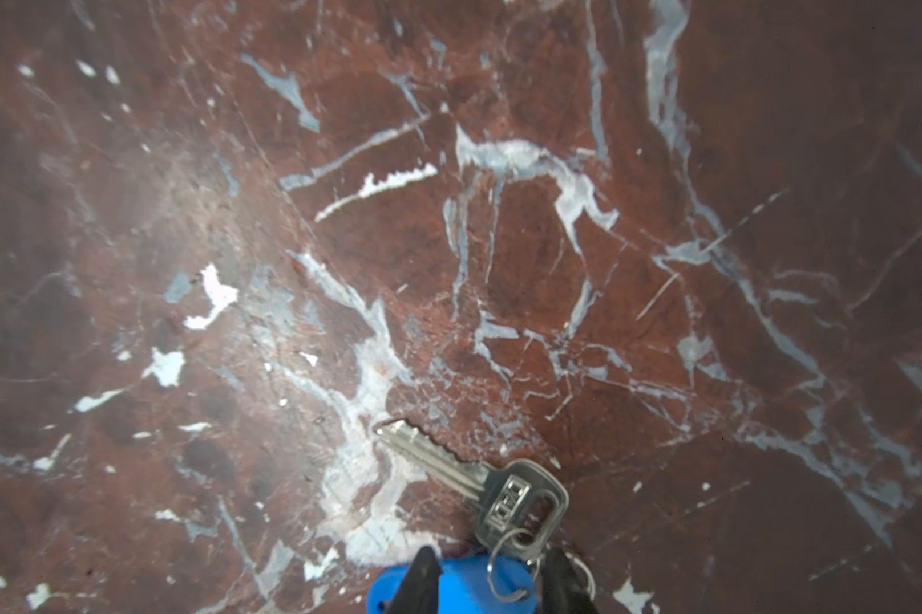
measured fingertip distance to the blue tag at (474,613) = 0.9 in
